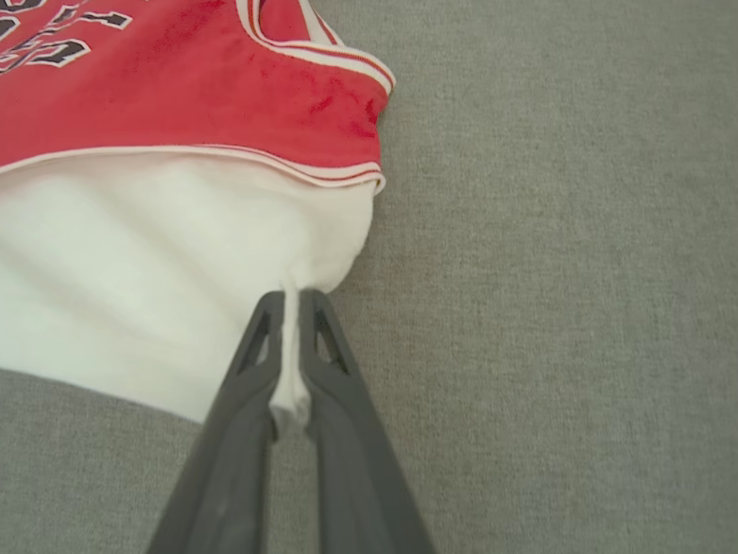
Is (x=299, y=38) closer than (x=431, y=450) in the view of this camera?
No

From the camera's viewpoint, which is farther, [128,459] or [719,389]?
[719,389]

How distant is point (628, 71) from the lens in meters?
0.257

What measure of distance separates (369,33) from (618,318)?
0.187m

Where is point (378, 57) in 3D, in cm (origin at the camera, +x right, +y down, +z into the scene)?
(0.4, -11.5, 24.7)

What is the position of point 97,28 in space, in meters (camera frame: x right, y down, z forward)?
(-0.140, -0.129, 0.225)

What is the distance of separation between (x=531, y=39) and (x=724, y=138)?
10.7cm

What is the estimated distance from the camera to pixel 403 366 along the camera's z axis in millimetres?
192

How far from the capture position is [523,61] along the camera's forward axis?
0.831 feet

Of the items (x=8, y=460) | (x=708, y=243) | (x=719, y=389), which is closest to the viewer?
(x=8, y=460)

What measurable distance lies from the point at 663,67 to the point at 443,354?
0.199 metres

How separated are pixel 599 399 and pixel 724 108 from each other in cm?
17.1

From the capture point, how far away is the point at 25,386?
18.0 cm

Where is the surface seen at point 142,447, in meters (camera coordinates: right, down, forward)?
(-0.092, 0.070, 0.177)

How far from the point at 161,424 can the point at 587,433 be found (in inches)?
6.70

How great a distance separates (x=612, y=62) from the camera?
0.259 meters

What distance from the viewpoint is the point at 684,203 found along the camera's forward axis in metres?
0.229

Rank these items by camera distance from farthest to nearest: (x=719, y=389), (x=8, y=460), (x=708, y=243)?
(x=708, y=243), (x=719, y=389), (x=8, y=460)

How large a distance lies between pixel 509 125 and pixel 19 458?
0.879 ft

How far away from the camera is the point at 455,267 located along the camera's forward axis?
0.207 metres

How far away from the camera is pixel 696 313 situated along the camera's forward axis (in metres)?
0.210

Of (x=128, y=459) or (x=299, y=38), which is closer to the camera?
(x=128, y=459)

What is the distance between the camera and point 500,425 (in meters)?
0.188
